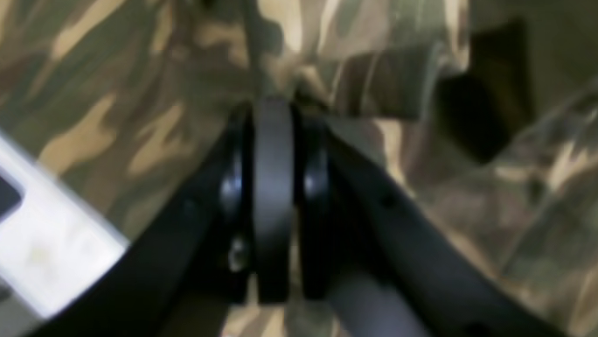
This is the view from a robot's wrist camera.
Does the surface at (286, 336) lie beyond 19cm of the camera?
Yes.

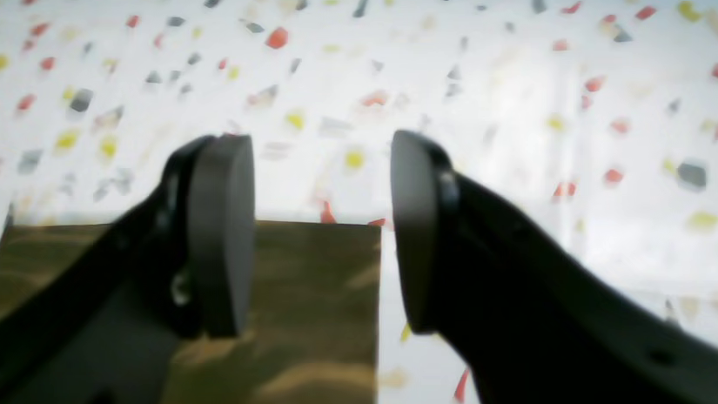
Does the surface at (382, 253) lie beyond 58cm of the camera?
No.

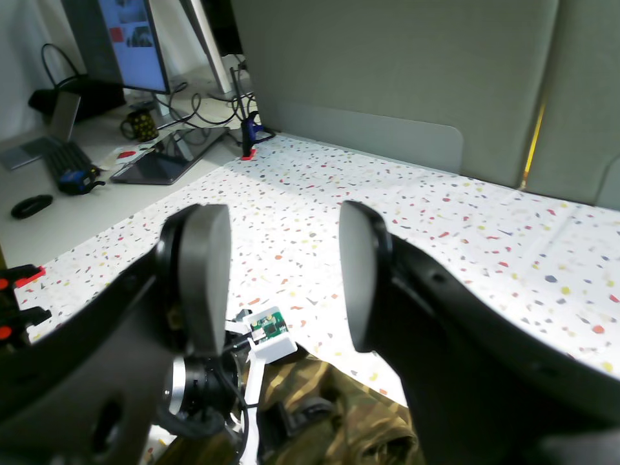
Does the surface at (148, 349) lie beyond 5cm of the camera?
Yes.

